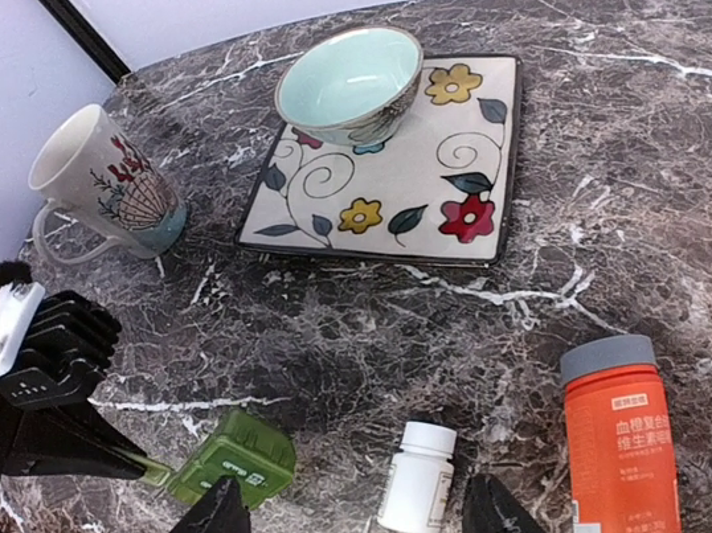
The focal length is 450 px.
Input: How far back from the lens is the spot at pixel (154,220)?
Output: 38.1 cm
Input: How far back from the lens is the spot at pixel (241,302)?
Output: 34.6 cm
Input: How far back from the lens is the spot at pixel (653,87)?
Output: 30.3 cm
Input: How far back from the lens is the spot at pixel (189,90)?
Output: 55.6 cm
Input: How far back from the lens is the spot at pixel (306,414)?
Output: 28.3 cm
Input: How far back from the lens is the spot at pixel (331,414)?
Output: 27.7 cm
